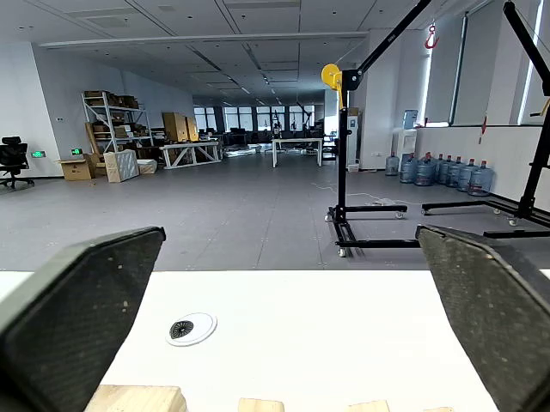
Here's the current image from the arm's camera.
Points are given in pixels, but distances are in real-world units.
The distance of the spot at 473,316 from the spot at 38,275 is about 10.4 cm.
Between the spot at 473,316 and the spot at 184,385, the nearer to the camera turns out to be the spot at 473,316.
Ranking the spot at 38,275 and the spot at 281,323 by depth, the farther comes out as the spot at 281,323.
